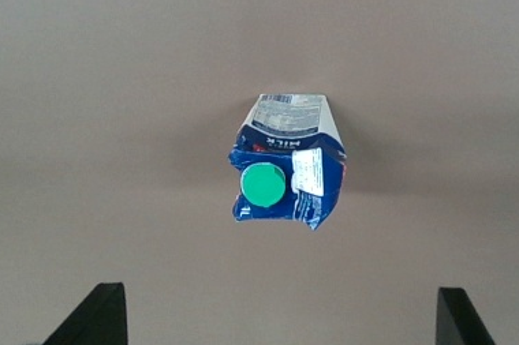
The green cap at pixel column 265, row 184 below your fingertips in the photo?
no
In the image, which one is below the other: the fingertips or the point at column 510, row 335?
the point at column 510, row 335
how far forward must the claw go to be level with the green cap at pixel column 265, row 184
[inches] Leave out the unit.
8.8
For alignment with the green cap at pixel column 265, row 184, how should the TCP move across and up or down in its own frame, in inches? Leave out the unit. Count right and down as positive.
-1.1, 0.9
